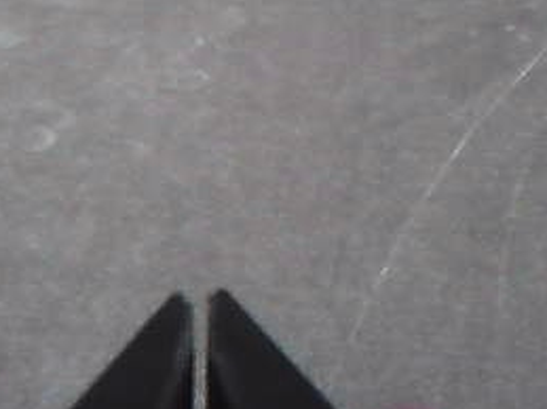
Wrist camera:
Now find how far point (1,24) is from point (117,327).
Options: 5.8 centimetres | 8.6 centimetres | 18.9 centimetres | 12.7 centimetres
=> 18.9 centimetres
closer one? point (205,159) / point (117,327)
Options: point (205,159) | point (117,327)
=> point (117,327)
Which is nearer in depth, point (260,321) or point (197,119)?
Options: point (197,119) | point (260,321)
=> point (260,321)
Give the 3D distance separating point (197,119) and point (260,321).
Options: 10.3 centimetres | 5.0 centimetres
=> 10.3 centimetres
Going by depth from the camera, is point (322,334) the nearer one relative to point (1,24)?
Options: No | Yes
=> Yes
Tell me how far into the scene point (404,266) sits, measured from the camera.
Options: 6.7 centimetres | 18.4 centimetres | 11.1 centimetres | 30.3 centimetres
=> 30.3 centimetres
